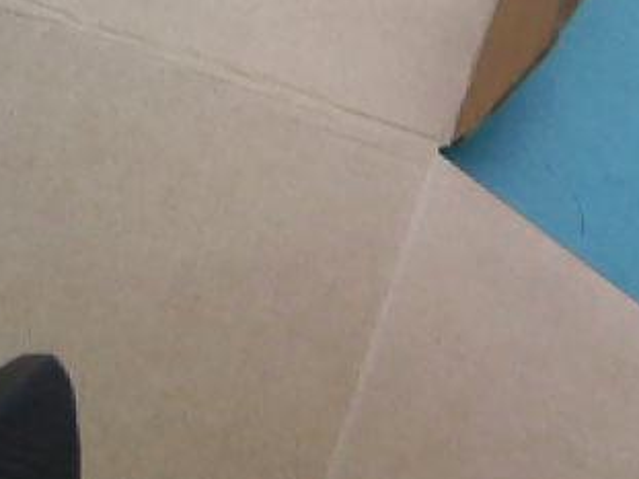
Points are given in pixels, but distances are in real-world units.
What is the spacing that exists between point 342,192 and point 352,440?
0.071 metres

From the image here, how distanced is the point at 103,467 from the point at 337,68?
0.430ft

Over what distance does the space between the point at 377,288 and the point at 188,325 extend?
2.16 inches

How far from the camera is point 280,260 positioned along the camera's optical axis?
29.9 cm

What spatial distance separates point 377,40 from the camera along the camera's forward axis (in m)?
0.304

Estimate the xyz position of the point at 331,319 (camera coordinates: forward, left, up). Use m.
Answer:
(0.296, -0.004, -0.023)

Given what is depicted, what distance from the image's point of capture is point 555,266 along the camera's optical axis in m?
0.292

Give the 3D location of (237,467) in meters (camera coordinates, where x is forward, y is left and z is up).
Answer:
(0.293, 0.022, -0.063)

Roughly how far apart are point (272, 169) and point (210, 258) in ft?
0.102

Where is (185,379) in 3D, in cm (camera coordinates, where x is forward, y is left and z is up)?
(29.7, 3.7, -3.9)

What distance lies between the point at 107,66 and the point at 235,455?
120 millimetres

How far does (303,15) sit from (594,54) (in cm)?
8.9

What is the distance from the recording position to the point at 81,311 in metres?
0.301

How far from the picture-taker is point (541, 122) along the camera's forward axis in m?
0.297

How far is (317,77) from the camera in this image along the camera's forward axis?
0.997 ft

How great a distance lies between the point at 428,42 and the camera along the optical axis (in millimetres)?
303

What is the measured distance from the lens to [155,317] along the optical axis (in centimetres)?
30.0

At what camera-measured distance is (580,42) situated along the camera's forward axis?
0.299 metres
